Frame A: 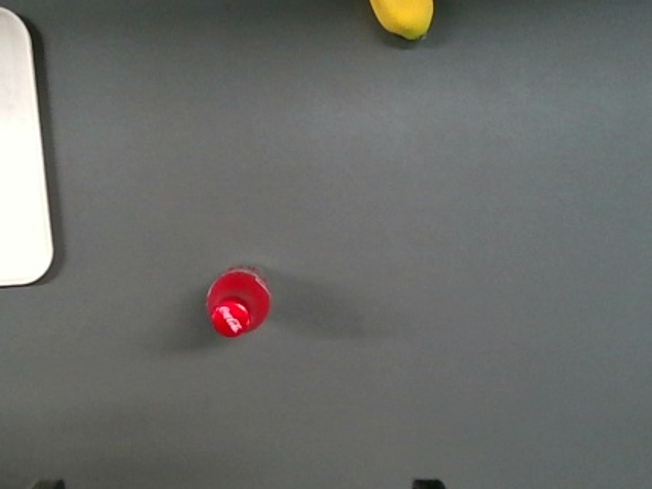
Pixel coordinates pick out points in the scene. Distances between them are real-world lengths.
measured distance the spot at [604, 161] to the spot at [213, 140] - 39.2 cm.
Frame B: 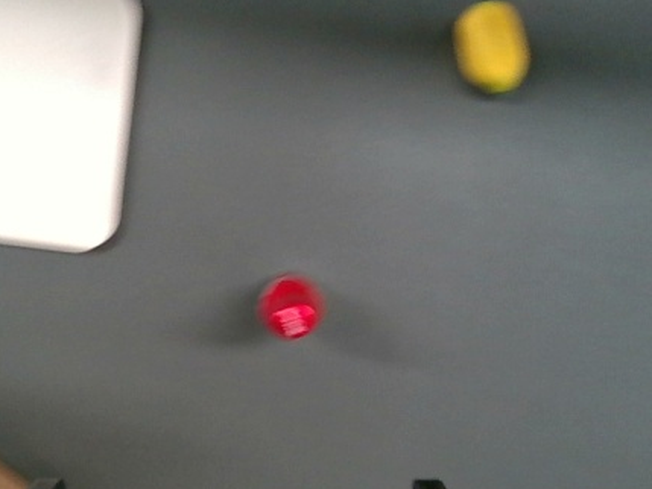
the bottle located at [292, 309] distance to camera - 53.2 cm.
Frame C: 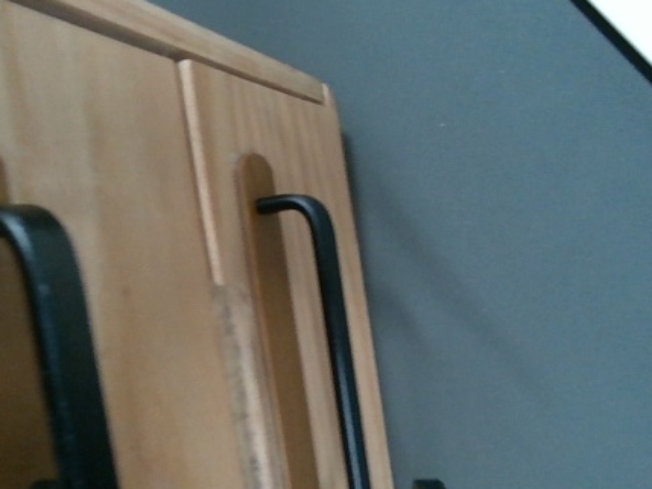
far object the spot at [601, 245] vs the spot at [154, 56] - The spot at [601, 245].
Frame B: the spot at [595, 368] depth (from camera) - 64.2 cm.
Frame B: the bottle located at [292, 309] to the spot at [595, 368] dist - 34.3 cm.
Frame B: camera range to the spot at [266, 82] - 60.9 cm.
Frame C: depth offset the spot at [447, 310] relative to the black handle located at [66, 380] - 25.4 cm.
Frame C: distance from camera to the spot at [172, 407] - 19.6 cm.
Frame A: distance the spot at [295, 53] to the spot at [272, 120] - 6.8 cm.
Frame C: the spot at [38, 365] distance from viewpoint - 11.5 cm.
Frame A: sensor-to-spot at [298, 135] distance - 59.0 cm.
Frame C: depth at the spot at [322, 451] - 28.4 cm.
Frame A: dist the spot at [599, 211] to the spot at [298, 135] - 31.4 cm.
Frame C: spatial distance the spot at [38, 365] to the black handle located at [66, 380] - 0.6 cm.
